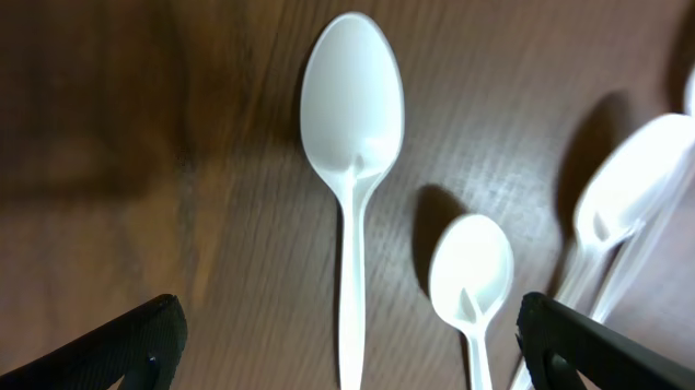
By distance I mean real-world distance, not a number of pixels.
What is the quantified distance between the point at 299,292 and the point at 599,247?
0.466 ft

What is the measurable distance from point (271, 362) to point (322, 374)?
0.026 metres

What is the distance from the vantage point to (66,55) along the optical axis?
0.111 m

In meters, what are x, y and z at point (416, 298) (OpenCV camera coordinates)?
(0.032, 0.048, 0.165)

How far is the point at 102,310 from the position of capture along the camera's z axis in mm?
142

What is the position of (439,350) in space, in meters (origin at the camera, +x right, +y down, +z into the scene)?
(0.046, 0.078, 0.177)

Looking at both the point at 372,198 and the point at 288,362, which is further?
the point at 288,362

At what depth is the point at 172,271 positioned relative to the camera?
141mm

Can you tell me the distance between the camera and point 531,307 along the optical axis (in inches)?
3.56

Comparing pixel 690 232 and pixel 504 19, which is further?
pixel 690 232

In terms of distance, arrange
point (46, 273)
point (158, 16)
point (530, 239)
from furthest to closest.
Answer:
point (530, 239) → point (46, 273) → point (158, 16)

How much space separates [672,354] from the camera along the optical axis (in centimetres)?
20.7

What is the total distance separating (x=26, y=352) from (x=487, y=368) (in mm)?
210

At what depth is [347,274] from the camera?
0.152m

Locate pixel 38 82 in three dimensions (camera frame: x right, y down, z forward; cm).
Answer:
(-9.9, -3.6, 11.2)

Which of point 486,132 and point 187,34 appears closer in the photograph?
point 187,34

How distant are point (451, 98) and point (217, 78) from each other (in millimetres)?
86

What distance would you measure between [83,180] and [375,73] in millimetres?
111

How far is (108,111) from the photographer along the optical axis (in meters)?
0.118

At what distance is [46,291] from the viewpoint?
136 millimetres

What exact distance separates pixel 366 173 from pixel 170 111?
0.073 metres

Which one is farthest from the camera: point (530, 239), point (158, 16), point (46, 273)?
point (530, 239)

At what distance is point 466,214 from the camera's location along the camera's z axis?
0.152 m
